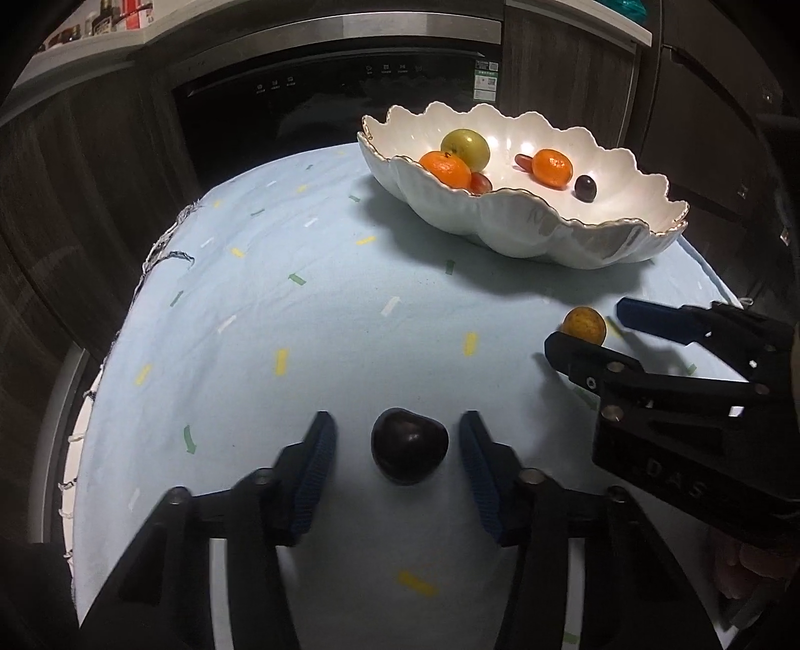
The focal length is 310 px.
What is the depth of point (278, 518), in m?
0.07
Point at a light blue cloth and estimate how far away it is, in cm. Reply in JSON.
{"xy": [300, 320], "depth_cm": 16.4}
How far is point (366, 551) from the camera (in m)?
0.09
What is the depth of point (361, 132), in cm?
17.2
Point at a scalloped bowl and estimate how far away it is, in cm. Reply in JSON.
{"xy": [545, 225], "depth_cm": 12.8}
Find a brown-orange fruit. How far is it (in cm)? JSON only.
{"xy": [584, 325], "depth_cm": 13.4}
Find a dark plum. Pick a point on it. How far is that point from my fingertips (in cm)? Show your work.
Where the fingertips would meet: at (395, 419), depth ≈ 13.1 cm
Dark plum: at (409, 445), depth ≈ 10.3 cm
Ahead = object depth − fingertip depth = 10.3 − 13.1 = -2.8 cm
Right of the fingertips ≈ 0.5 cm
Down from the fingertips ≈ 0.2 cm
Total distance = √(ahead² + right² + down²) = √((-2.8)² + 0.5² + 0.2²) = 2.9 cm
